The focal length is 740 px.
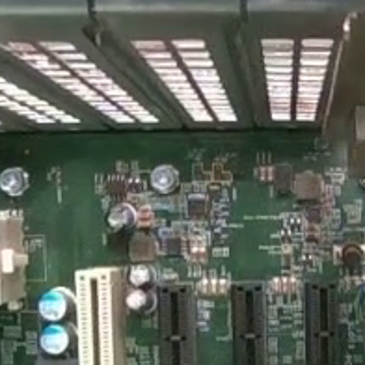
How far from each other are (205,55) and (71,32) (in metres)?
0.024

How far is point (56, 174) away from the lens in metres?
0.220

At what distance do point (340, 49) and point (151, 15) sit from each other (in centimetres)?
3.1

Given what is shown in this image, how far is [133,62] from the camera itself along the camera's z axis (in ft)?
0.441

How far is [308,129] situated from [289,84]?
5.9 cm

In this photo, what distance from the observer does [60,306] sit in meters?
0.208

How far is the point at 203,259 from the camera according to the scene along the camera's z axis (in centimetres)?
21.1

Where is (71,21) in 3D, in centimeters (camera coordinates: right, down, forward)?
(-1.5, -2.2, 11.2)

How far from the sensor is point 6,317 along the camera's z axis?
218 millimetres

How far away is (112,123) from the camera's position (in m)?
0.206

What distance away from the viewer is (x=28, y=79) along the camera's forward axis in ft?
0.497

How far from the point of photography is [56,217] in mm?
219

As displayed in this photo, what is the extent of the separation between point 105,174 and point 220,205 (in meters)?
0.034

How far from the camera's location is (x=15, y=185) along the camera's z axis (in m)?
0.220

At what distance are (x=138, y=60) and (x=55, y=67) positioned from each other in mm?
18

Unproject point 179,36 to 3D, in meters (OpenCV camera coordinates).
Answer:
(0.000, -0.022, 0.118)

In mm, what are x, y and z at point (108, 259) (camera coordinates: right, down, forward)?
(-20, 22, 216)
